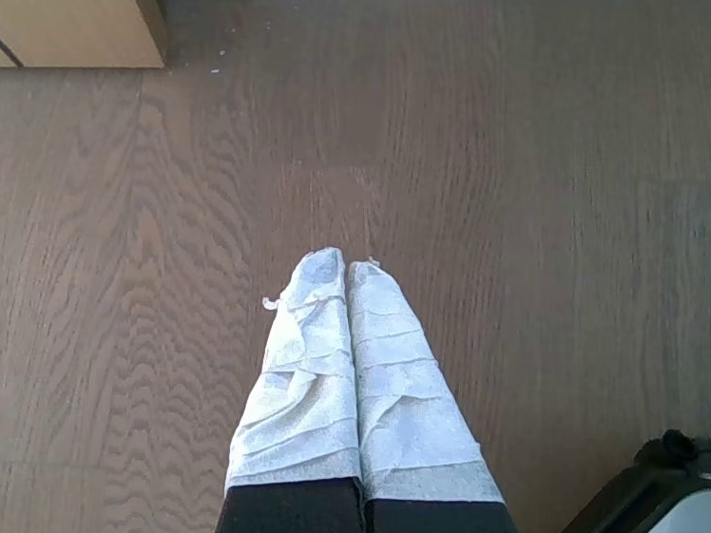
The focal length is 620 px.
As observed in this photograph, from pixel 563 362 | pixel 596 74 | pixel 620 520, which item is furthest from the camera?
pixel 596 74

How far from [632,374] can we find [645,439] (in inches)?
2.64

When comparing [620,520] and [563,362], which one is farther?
[563,362]

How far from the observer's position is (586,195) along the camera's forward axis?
0.71 meters

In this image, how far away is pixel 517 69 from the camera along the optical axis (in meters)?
0.74

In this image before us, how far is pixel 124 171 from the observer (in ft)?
2.19

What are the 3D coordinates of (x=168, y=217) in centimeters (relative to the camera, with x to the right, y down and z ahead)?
(-20.7, -5.4, 66.2)

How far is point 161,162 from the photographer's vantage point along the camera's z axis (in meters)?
0.67

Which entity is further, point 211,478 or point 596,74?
point 596,74

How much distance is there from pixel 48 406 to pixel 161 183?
269 millimetres

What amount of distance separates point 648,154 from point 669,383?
0.827 ft

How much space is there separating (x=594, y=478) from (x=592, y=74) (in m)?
0.45

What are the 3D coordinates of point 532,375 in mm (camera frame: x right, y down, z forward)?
(184, 117, 672)

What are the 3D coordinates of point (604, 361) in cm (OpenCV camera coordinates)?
(26.0, 10.2, 68.3)

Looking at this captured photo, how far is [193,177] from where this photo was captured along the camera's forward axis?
2.212 feet

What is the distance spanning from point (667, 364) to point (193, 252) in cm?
52.0

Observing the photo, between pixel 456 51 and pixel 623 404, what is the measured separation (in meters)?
0.43

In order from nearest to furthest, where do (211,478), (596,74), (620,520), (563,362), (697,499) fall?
1. (697,499)
2. (620,520)
3. (211,478)
4. (563,362)
5. (596,74)

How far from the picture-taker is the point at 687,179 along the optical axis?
0.73m

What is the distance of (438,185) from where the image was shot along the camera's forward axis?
70.2 cm

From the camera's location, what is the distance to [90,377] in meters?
0.62

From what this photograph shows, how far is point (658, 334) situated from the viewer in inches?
27.30

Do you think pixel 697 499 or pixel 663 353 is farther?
pixel 663 353
